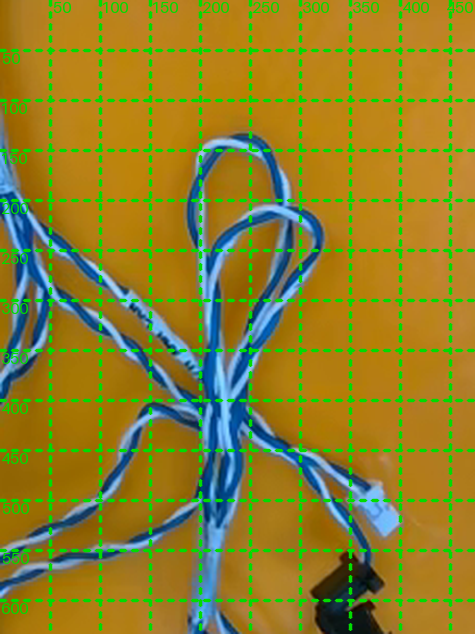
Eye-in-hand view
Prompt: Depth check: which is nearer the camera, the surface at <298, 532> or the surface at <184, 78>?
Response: The surface at <184, 78>

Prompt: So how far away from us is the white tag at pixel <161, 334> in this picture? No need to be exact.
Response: 5 inches

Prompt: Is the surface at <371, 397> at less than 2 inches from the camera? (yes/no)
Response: No

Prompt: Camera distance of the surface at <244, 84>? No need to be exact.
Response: 5 inches

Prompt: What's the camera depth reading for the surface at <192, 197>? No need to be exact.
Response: 5 inches

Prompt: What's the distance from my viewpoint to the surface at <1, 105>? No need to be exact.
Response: 5 inches

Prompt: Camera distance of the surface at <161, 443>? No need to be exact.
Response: 5 inches

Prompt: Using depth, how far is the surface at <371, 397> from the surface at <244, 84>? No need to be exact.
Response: 2 inches

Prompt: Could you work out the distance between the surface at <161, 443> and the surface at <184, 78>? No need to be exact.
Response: 2 inches

